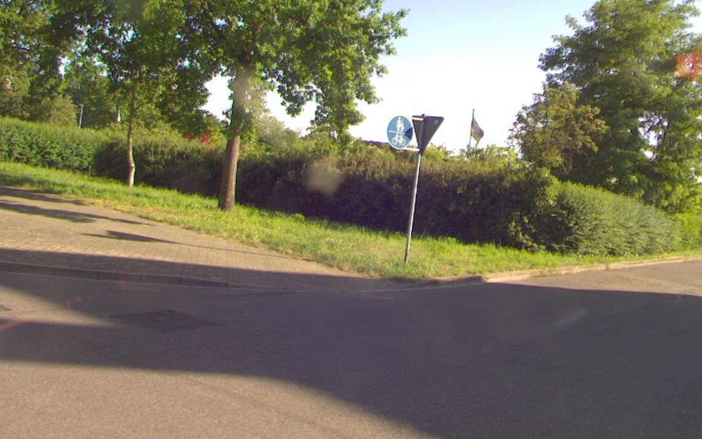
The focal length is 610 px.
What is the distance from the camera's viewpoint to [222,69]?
1798 cm

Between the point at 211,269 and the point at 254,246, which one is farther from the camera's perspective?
the point at 254,246

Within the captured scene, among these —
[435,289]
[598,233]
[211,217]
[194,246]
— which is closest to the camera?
[435,289]

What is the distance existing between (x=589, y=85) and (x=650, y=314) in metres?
19.0

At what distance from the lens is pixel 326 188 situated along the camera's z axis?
21.9 m

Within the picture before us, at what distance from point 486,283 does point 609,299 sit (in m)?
2.33

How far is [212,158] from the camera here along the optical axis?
90.6ft

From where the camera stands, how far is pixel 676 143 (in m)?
27.6

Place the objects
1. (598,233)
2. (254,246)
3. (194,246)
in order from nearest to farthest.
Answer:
1. (194,246)
2. (254,246)
3. (598,233)

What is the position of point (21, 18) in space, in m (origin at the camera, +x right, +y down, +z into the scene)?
(-11.14, -6.58, 21.15)

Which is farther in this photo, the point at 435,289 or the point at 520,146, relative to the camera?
the point at 520,146

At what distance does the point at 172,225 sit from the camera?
13.3 m

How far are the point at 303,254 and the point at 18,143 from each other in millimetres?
26811

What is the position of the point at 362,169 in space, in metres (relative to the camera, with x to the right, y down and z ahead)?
(0.44, -1.69, 21.13)

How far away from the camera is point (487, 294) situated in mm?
10488

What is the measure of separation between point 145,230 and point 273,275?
3840 mm

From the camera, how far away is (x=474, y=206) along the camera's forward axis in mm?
18014

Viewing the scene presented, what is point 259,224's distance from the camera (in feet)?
48.9

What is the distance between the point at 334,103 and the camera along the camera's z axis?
12.8 meters

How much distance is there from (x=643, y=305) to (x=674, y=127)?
1647cm

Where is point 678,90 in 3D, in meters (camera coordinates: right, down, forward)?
(13.74, -5.20, 24.25)

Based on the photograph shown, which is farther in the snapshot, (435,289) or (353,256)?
(353,256)

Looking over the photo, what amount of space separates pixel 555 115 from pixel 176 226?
10.8m
